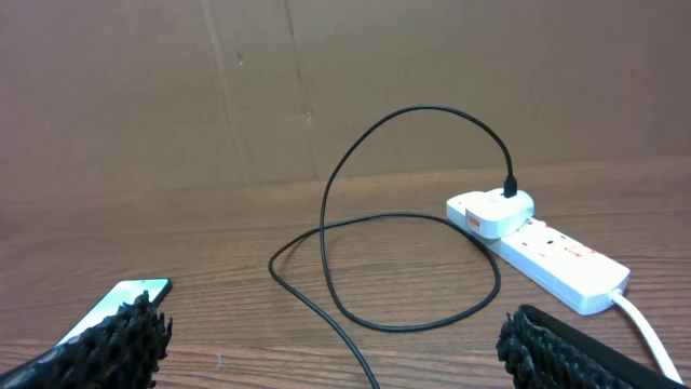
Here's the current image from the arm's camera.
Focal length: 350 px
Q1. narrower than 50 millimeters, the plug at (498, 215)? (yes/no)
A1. No

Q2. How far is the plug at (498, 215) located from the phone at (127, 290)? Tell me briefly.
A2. It's about 434 millimeters.

